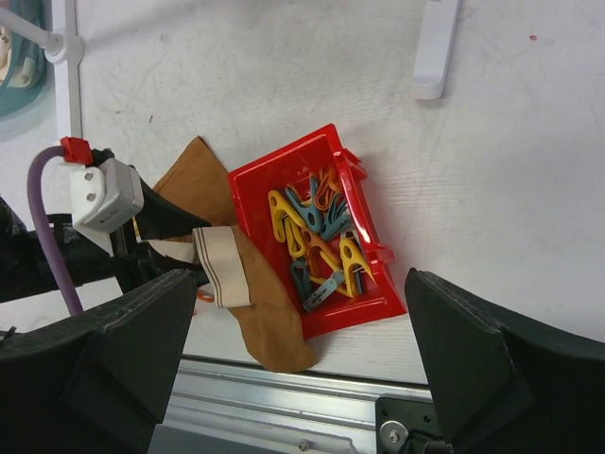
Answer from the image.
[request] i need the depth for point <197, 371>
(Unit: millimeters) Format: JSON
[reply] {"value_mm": 469}
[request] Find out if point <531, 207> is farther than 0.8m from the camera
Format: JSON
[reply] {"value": false}
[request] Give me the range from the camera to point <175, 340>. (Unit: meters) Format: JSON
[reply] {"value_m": 0.129}
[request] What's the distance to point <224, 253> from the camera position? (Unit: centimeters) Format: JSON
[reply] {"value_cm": 33.7}
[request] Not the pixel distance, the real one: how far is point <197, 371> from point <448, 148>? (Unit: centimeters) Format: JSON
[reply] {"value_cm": 39.3}
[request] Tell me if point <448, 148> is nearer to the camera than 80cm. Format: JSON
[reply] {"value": true}
